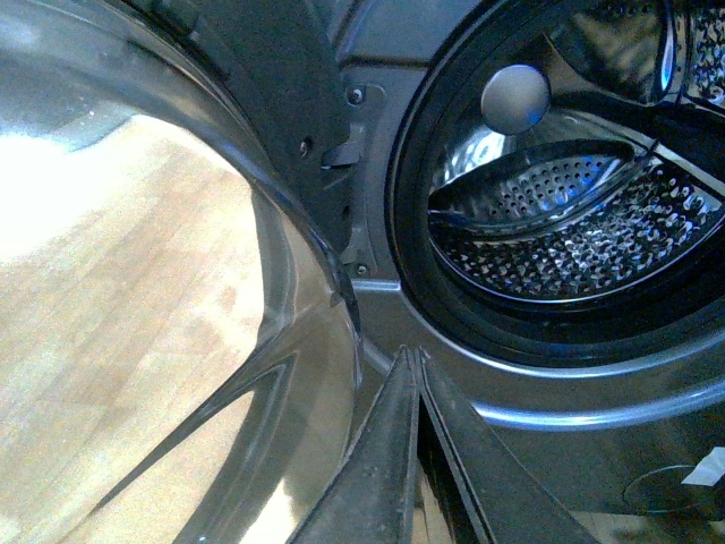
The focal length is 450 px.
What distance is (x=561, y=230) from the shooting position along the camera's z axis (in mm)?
808

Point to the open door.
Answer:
(170,282)

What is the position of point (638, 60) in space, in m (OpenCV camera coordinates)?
(0.406, -0.321, 0.658)

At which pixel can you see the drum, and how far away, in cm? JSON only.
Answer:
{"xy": [565, 214], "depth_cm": 82.2}

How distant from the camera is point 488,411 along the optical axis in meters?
0.483

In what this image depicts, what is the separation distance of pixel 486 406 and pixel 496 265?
1.149 ft

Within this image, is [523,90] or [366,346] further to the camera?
[523,90]

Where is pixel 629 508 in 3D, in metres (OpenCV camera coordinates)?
(0.344, 0.295, 0.577)

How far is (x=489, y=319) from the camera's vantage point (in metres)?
0.448

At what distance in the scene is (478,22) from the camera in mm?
279

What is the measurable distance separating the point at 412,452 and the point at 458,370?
1.324ft

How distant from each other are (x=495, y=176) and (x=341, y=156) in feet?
1.871

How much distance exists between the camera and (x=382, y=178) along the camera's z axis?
0.344m

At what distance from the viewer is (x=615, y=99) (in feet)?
2.337

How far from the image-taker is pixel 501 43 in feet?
0.940

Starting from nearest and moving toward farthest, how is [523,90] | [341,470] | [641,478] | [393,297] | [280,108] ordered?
[341,470], [280,108], [393,297], [641,478], [523,90]

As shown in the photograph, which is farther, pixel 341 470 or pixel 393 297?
pixel 393 297

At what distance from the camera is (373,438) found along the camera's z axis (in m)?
0.071
